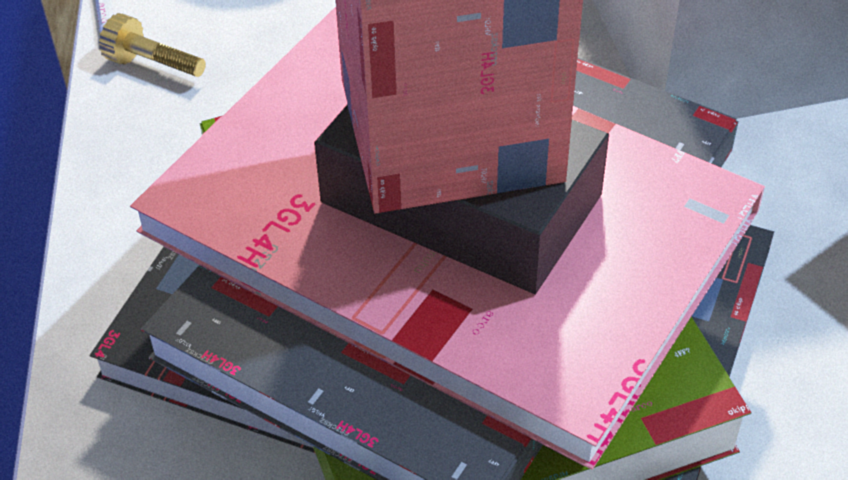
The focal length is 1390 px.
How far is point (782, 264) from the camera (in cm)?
59.9
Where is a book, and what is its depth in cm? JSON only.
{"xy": [438, 303], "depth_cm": 49.1}
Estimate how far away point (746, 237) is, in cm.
58.9
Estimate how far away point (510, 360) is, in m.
0.475
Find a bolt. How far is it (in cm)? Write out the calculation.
Pixel: (132, 43)
Opposite edges: (101, 31), (204, 68)
Size in the image = √((204 − 101)² + (68 − 31)²) = 109 px
Actual size ≈ 5.5 cm
Distance = focal length × actual size / size in the image = 1390 × 5.5 / 109 = 70.1 cm
